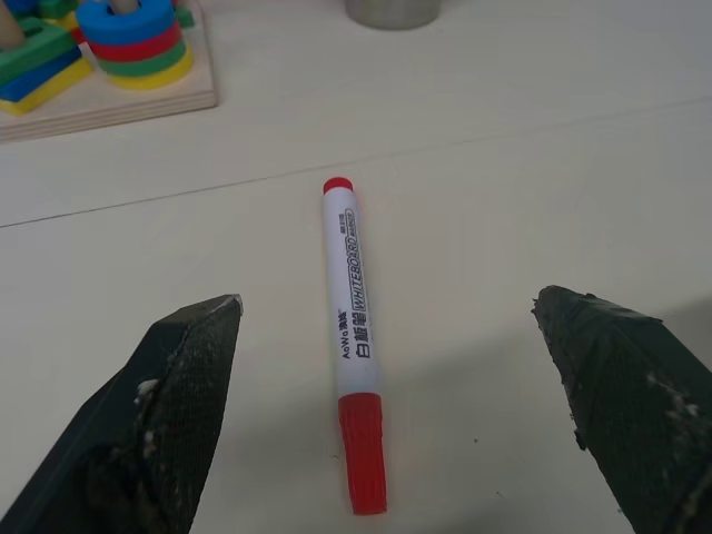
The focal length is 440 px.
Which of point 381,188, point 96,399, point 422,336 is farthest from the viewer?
point 381,188

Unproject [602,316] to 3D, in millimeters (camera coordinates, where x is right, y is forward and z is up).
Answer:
(44, 78, -8)

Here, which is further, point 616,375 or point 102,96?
point 102,96

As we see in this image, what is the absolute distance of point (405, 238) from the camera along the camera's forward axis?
18.5cm

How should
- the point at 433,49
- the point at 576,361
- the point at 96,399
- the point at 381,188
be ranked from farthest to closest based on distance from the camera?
the point at 433,49 > the point at 381,188 > the point at 576,361 > the point at 96,399

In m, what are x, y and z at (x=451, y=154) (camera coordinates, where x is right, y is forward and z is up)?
(0.048, 0.219, 0.058)

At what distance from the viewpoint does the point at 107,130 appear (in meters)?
0.235

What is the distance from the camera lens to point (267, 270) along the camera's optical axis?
0.579ft

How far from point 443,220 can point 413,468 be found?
0.103m

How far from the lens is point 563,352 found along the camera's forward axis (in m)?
0.090

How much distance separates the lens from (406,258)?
17.9cm

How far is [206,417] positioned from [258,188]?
145 millimetres

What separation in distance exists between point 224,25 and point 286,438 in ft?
0.939

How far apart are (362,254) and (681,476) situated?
13.2 cm

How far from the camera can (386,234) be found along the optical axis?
0.613ft

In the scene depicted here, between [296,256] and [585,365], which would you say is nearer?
[585,365]

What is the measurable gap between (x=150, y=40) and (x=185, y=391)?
8.60 inches

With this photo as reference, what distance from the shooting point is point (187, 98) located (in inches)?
9.22

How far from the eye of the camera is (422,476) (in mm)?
130

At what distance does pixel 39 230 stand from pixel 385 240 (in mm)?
153

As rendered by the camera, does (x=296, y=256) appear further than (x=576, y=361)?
Yes

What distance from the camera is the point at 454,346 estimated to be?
0.506ft

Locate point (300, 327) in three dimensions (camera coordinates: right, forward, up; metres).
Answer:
(-0.019, 0.160, -0.020)
